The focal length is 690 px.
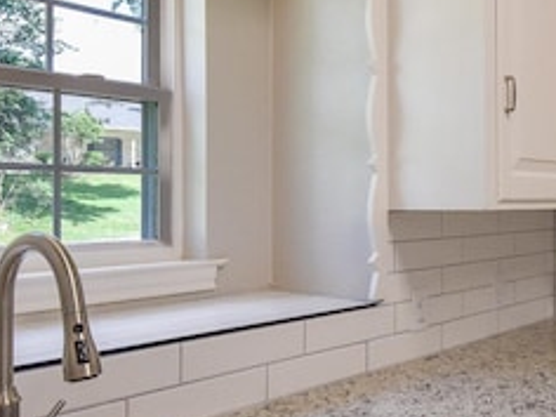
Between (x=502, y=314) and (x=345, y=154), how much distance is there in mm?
743

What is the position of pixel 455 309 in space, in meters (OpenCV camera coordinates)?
(0.48, 0.27, 1.80)

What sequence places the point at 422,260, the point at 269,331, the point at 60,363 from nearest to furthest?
the point at 60,363
the point at 269,331
the point at 422,260

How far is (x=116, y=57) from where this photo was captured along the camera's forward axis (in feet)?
5.69

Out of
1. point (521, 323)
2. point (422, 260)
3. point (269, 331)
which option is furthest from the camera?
point (521, 323)

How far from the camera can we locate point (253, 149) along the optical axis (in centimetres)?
182

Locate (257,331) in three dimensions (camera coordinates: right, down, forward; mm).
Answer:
(-29, 240, 1390)

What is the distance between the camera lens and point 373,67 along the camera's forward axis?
1.57m

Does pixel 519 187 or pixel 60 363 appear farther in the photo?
pixel 519 187

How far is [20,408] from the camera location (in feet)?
3.42

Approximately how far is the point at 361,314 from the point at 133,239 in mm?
573

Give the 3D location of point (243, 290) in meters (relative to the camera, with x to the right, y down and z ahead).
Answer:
(-0.07, 0.21, 1.82)

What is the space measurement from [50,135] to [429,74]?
84 centimetres

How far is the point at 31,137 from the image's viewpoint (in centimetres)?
161

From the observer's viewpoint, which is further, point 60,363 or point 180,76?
point 180,76

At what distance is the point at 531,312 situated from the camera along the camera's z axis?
2090 millimetres

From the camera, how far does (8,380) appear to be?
3.36 feet

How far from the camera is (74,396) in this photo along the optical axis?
117 centimetres

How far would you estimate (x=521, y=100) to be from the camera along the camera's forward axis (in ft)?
4.74

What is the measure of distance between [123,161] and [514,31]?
0.96 metres

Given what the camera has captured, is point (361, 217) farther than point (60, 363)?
Yes

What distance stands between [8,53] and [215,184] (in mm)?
512

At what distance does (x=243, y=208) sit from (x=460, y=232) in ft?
1.89
